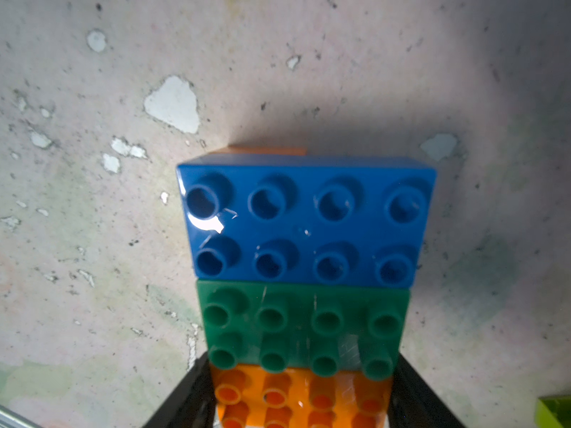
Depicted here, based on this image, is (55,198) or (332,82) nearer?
(332,82)

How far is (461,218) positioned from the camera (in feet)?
0.32

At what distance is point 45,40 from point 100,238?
0.07 m

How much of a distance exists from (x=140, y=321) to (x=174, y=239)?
0.06m

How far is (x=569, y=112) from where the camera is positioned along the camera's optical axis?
3.22 inches

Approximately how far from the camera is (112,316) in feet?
0.44

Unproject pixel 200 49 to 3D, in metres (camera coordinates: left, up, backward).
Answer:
(0.030, 0.055, -0.089)

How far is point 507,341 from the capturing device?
0.375 feet

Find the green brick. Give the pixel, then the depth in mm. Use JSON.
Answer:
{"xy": [304, 326], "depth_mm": 74}

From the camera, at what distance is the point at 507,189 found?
0.302ft

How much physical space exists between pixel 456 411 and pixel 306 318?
135mm

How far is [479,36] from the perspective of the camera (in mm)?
78

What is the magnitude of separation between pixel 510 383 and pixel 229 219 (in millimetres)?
169

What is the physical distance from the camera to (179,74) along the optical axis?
0.302ft

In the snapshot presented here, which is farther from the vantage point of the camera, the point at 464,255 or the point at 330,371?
the point at 464,255

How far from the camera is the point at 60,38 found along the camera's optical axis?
0.09 meters

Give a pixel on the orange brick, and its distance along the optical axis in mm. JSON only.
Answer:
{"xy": [304, 398], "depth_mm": 82}

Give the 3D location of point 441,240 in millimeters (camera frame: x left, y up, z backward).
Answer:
(-67, -11, -101)

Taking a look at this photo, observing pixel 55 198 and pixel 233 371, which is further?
pixel 55 198

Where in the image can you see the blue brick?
(304,223)
